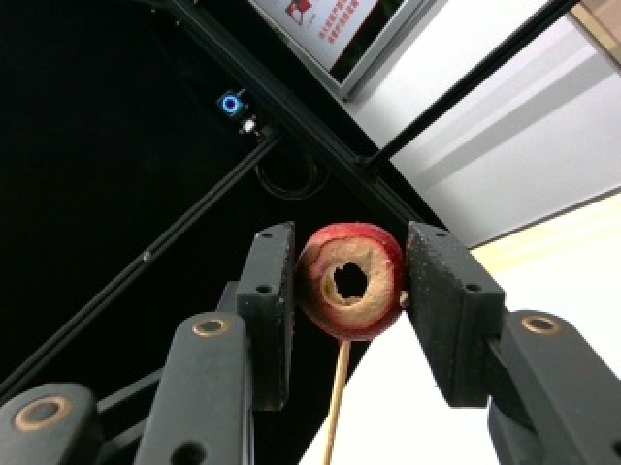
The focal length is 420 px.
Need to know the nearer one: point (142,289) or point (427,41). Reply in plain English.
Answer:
Point (142,289), by the look of it.
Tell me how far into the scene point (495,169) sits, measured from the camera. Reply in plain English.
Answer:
Maybe 1.59 meters.
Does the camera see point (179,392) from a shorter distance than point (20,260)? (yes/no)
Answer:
yes
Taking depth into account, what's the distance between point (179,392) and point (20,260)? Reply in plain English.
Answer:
That's roughly 1.29 meters.
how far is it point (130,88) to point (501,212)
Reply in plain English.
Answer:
Approximately 1.45 meters.
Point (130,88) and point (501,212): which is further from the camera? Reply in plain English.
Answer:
Point (501,212) is further.
